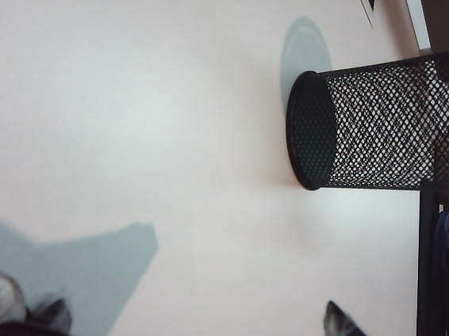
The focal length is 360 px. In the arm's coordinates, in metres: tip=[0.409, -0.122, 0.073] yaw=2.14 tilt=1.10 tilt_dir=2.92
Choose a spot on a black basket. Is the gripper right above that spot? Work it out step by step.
Black basket: pixel (365, 131)
Going straight down, the gripper lands at: (102, 296)
Gap right in the image ≈ 0.153 m
Gap up in the image ≈ 0.086 m
Image right, in the arm's axes = (cos(yaw), sin(yaw)) = (cos(2.14), sin(2.14)) = (-0.539, 0.842)
Image up, in the arm's axes = (-sin(yaw), cos(yaw)) = (-0.842, -0.539)
Move = gap right × image right + gap up × image up = 0.153 × (-0.539, 0.842) + 0.086 × (-0.842, -0.539) = (-0.155, 0.082) m
Target = tip + move = (0.409, -0.122) + (-0.155, 0.082) = (0.254, -0.040) m
Distance to move = √((-0.155)² + 0.082²) = 0.175 m
Lined up (within 0.02 m)? 0.175 ≥ 0.02, so no
